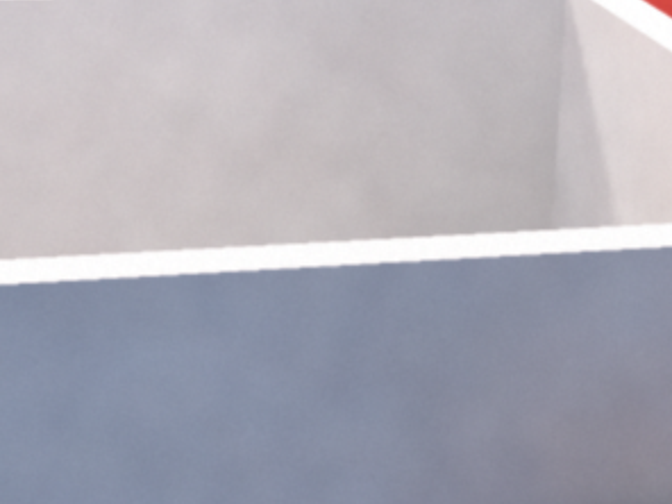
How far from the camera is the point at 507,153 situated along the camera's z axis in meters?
0.806

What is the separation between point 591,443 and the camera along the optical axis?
1.841 feet

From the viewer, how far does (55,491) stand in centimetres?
53.2

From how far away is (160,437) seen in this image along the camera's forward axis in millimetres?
534

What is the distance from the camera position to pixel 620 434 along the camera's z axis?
1.845 feet

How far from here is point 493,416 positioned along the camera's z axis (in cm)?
55.3
